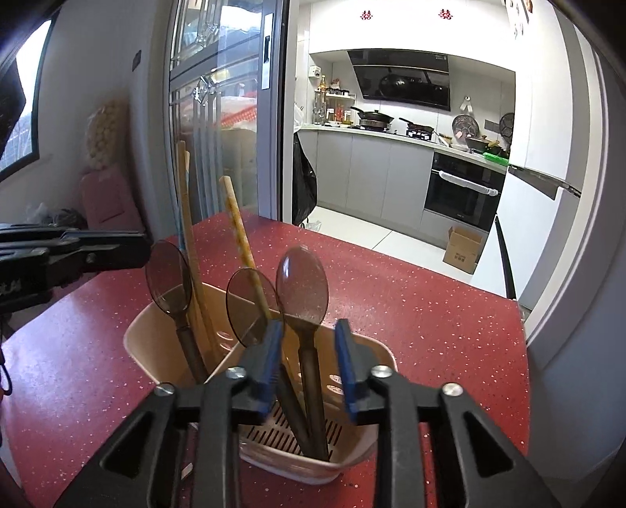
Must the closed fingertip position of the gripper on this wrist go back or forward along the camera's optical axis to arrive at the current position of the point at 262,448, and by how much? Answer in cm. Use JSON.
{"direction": "back", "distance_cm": 4.9}

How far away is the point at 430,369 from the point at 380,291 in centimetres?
15.7

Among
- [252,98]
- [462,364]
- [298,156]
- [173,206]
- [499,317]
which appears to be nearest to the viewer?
[462,364]

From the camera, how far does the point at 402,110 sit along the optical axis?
68.87 inches

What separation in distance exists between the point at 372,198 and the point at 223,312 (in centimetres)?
194.4

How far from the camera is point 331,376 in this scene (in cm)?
15.7

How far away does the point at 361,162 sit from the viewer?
1.82m

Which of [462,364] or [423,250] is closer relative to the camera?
[462,364]

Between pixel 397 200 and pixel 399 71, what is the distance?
1.28 m

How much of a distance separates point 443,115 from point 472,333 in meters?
2.13

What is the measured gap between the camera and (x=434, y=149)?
4.610 feet

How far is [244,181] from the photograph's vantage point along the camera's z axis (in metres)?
0.77

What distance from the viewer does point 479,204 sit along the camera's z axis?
1355mm

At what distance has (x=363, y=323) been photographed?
0.32 metres

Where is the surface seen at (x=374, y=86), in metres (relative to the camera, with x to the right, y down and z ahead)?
(0.647, -1.727, 1.768)

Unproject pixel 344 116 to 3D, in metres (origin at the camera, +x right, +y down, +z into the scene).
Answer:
(0.377, -1.501, 2.056)

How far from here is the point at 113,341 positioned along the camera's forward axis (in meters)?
0.24

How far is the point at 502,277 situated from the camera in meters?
0.56

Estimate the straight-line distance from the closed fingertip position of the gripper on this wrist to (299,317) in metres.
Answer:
0.01

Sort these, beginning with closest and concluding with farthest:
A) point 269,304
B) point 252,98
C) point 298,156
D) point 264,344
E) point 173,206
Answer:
point 264,344
point 269,304
point 252,98
point 298,156
point 173,206

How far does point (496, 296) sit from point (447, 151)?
57.58 inches

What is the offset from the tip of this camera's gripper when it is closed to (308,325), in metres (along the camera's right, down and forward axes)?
(0.000, -0.001, 0.010)

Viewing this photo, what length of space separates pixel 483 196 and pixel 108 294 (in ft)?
6.44

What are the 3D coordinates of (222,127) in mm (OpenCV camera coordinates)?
(-276, -452, 657)

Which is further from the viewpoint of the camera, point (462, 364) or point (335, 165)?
point (335, 165)

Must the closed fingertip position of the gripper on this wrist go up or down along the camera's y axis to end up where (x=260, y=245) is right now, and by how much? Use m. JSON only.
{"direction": "up", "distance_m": 0.079}

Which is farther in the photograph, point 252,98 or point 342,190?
point 342,190
